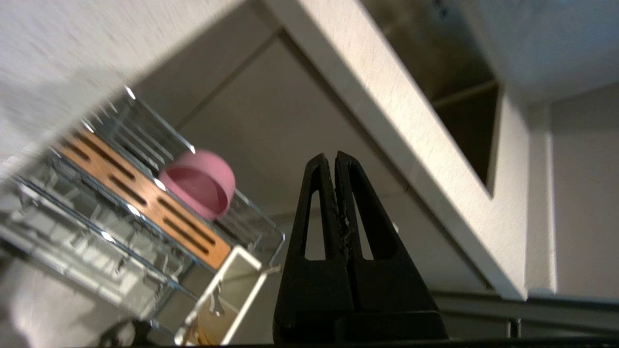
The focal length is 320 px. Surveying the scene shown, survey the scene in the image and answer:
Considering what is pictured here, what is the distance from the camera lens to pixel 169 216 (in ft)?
1.52

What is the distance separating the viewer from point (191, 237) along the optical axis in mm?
474

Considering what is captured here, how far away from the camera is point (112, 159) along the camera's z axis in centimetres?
44.4

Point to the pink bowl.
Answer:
[200,186]

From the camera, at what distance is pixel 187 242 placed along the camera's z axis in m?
0.47

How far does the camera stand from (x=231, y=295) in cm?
51.8

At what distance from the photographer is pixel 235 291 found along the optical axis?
0.52m

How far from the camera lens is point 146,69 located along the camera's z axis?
0.24 meters
